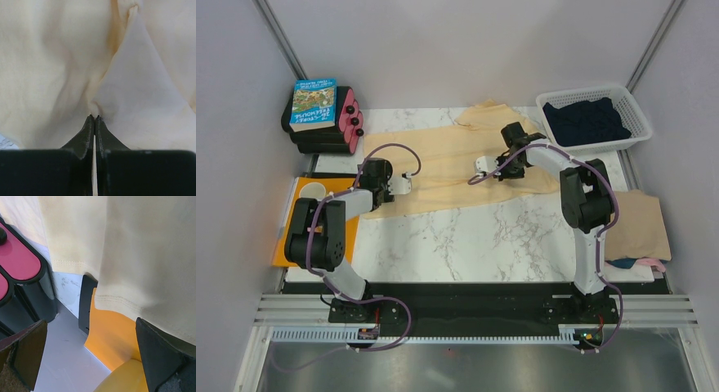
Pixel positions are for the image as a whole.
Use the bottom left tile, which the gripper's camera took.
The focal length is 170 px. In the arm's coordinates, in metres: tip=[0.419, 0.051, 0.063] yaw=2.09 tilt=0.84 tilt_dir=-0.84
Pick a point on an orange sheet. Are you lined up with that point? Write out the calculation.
Orange sheet: pixel (108, 337)
Going straight down, the gripper lands at: (115, 300)
Gap right in the image ≈ -0.001 m
Gap up in the image ≈ -0.121 m
Image right, in the arm's axes = (cos(yaw), sin(yaw)) = (cos(2.09), sin(2.09)) = (-0.496, 0.868)
Image up, in the arm's axes = (-sin(yaw), cos(yaw)) = (-0.868, -0.496)
Move = gap right · image right + gap up · image up = -0.001 · (-0.496, 0.868) + (-0.121) · (-0.868, -0.496) = (0.106, 0.059) m
Goal = tip + move = (0.419, 0.051) + (0.106, 0.059) = (0.525, 0.110) m
Distance to move = √(0.106² + 0.059²) = 0.121 m
Lined up (within 0.02 m)? 0.121 ≥ 0.02, so no
